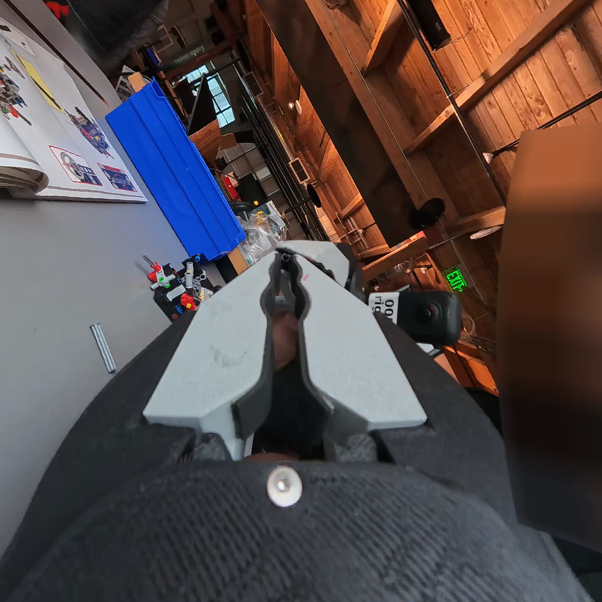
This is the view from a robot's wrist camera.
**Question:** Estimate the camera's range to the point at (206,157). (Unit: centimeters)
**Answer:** Approx. 111.3 cm.

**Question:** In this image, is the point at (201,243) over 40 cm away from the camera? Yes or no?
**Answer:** Yes.

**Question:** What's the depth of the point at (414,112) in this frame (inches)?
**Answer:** Approx. 147.5 in.

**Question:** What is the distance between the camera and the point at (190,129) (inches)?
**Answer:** Approx. 32.9 in.

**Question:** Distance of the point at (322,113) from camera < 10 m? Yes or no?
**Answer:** Yes.

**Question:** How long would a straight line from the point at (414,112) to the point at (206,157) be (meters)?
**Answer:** Approx. 3.746 m.

